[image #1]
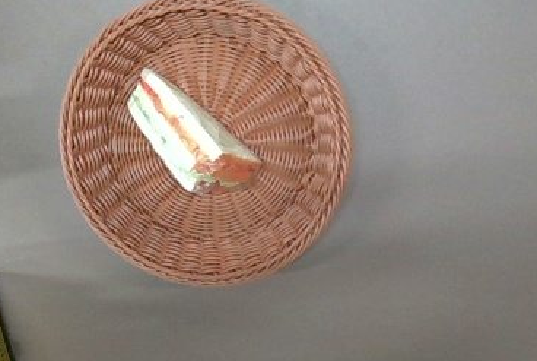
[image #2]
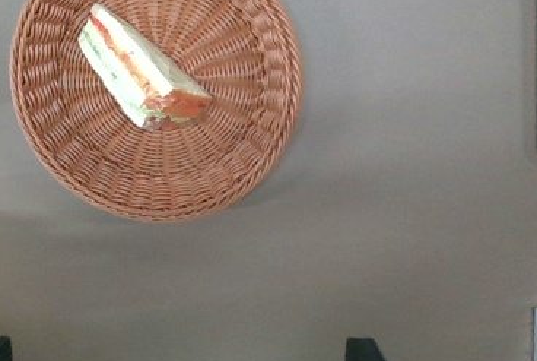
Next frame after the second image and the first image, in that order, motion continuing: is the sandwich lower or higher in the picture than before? lower
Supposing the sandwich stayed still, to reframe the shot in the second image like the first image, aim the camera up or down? up
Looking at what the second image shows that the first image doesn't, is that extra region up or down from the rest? down
